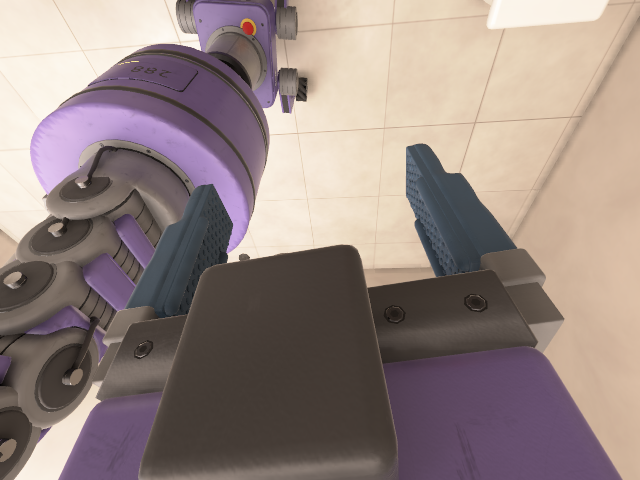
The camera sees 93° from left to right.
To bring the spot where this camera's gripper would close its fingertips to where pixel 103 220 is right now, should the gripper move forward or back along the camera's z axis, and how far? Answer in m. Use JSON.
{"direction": "forward", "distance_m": 0.210}

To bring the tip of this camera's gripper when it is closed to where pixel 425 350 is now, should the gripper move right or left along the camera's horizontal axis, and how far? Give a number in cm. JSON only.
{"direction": "right", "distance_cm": 2.5}

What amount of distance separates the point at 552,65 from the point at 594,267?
940 millimetres

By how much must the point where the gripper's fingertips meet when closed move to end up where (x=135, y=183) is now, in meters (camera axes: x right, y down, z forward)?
(-0.241, -0.049, 0.246)

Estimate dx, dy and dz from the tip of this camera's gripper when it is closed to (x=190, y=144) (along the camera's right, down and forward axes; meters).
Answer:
(-0.180, -0.110, 0.275)

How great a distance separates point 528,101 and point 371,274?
1.463 metres

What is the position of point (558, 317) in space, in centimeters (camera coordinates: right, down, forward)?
(5.6, 1.8, 7.1)

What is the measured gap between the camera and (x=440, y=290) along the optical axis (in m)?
0.071

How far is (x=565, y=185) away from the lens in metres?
1.602

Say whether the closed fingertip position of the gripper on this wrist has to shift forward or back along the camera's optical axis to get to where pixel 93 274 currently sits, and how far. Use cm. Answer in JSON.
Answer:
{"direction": "forward", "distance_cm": 17.7}

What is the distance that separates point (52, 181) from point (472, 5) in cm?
147.7

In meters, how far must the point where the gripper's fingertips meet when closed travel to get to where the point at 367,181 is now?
1.709

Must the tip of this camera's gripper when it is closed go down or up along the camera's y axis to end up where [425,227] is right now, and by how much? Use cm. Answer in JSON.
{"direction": "down", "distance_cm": 2.1}

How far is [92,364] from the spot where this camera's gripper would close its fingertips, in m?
0.343

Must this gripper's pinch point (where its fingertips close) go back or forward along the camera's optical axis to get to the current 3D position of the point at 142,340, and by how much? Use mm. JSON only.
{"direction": "back", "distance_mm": 80}

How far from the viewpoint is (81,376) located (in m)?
0.305

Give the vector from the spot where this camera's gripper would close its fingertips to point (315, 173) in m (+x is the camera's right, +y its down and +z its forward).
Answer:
(-0.022, -0.364, 1.623)

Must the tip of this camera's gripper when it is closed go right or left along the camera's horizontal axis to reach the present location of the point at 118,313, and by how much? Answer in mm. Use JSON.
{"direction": "left", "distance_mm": 60}

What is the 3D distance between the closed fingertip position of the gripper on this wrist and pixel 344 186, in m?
1.720

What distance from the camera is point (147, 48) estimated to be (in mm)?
553
